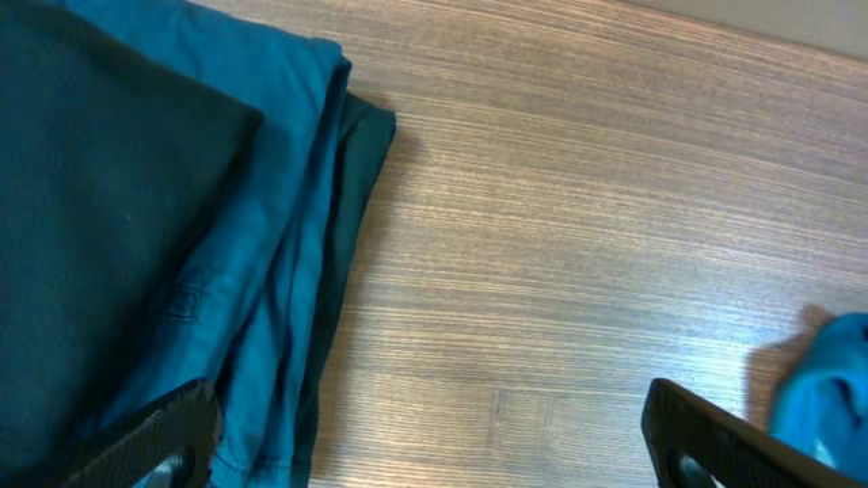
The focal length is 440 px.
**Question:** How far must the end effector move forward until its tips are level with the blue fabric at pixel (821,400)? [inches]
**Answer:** 6.0 inches.

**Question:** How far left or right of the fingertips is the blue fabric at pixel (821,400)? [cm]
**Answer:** 26.8 centimetres right.

